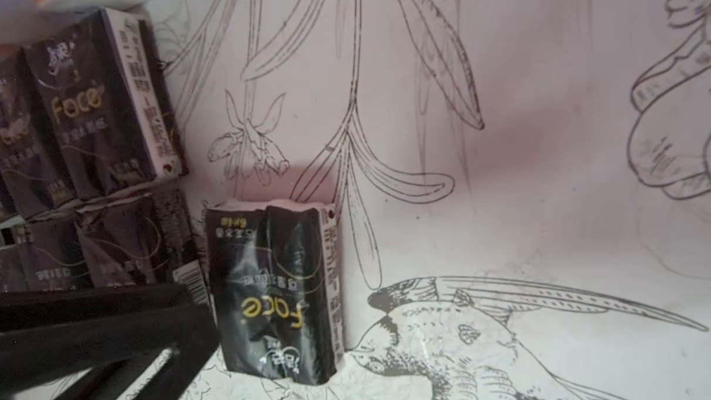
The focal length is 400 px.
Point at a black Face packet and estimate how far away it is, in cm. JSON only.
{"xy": [89, 67], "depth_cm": 15.3}
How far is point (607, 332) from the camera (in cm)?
12.8
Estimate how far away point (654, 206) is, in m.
0.116
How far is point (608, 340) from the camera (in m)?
0.128
